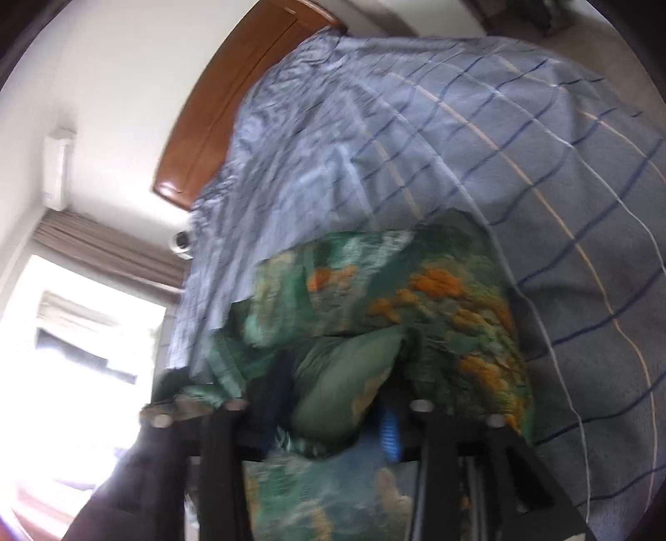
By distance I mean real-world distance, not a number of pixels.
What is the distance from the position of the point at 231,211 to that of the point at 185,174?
107.9 cm

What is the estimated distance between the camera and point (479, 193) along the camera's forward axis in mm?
146

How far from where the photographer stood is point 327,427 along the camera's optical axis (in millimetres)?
88

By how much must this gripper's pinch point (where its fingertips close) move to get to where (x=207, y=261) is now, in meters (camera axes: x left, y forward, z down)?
(0.507, 0.858, -0.156)

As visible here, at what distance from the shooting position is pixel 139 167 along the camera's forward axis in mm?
1526

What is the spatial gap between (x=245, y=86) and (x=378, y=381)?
1742 mm

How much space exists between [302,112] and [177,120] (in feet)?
4.056

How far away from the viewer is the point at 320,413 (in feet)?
0.295

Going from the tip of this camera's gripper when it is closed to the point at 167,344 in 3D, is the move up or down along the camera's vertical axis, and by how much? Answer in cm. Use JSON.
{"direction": "down", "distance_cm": 47.9}

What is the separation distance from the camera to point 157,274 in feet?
7.005

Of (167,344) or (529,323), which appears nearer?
(529,323)

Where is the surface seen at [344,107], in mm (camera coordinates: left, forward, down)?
(-32, 423, -368)

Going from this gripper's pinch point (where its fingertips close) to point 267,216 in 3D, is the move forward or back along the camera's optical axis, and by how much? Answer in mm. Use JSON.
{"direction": "forward", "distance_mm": 383}

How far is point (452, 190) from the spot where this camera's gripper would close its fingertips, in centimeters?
14.3

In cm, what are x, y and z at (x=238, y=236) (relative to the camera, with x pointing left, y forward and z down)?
(24.3, 65.4, -14.2)

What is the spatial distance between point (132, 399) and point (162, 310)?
1.192 m

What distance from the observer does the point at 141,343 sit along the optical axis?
2350 mm

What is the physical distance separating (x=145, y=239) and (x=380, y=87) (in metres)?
2.723

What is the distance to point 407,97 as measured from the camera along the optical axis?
242mm

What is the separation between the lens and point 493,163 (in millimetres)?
140

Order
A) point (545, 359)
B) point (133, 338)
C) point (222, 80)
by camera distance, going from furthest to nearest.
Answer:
point (133, 338) > point (222, 80) > point (545, 359)

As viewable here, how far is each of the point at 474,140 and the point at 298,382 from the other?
0.208m

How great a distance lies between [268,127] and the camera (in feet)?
3.358

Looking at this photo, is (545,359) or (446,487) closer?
(446,487)

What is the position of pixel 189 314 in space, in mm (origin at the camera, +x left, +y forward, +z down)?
(558, 923, 99)

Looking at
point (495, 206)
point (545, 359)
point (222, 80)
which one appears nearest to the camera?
point (545, 359)

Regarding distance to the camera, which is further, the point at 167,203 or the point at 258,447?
the point at 167,203
